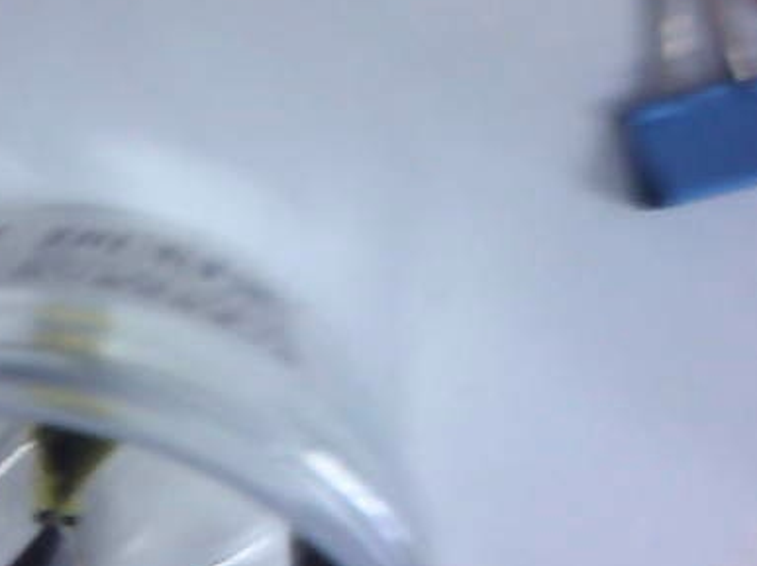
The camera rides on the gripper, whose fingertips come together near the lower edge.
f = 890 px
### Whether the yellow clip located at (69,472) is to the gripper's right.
No

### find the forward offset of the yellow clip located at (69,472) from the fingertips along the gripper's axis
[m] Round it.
Roughly 0.03m

